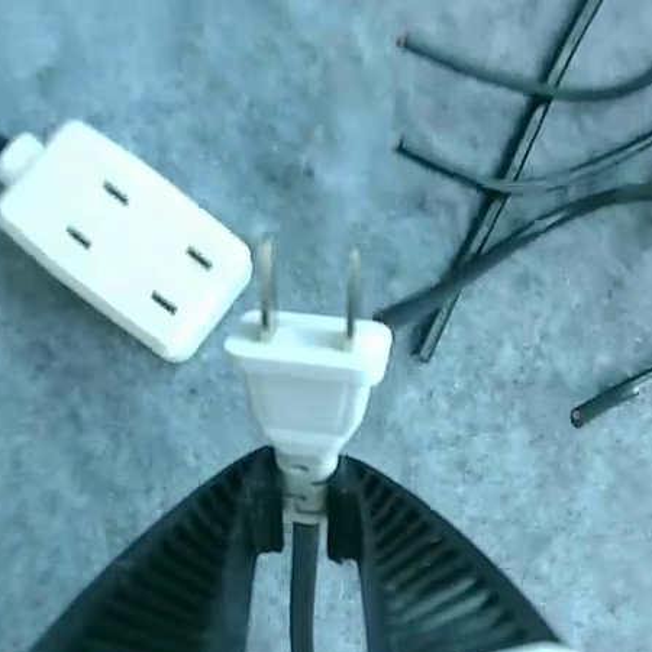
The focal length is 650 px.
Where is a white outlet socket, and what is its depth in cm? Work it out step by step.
Position in the image: (122, 239)
Edge pixels: (9, 149), (223, 315)
Size in pixels = sqrt((223 - 9)^2 + (315 - 149)^2) = 271 px
Physical size ≈ 5.7 cm
Distance = focal length * physical size / size in pixels = 650 * 5.7 / 271 = 13.7 cm
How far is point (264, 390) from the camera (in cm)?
10.9
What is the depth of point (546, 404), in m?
0.17
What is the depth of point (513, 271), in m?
0.17
